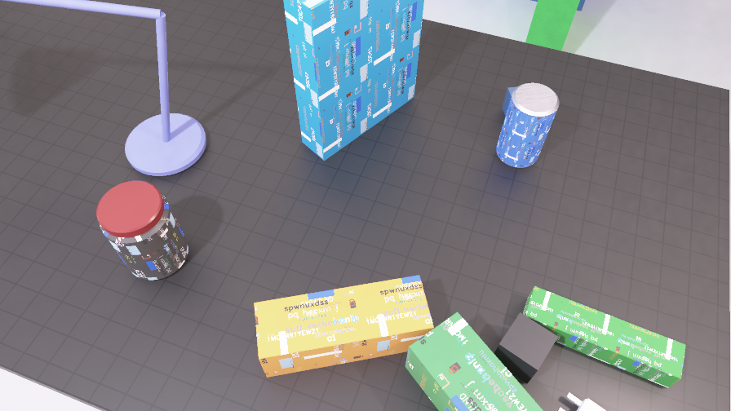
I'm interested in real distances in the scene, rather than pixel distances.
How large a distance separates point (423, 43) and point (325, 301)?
0.57m

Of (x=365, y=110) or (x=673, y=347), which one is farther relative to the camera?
(x=365, y=110)

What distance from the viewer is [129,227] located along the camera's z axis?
66.3 cm

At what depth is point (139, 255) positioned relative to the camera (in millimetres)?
700

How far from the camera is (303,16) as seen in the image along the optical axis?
2.207 feet

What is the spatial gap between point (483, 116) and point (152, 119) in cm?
54.0

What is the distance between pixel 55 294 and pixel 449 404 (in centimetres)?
53.1

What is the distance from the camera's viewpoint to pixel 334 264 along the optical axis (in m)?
0.78

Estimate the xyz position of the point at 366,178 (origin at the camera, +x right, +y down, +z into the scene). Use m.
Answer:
(0.002, -0.042, 0.860)

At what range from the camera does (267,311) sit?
0.66 meters

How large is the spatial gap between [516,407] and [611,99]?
0.60 meters

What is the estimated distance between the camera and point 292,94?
96.3 cm

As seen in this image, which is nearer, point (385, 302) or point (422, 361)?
point (422, 361)

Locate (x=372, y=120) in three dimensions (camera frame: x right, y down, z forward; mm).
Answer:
(11, -138, 907)

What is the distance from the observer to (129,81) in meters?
0.98

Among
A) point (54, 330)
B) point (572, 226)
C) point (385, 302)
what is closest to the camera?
point (385, 302)

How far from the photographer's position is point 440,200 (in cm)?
83.8
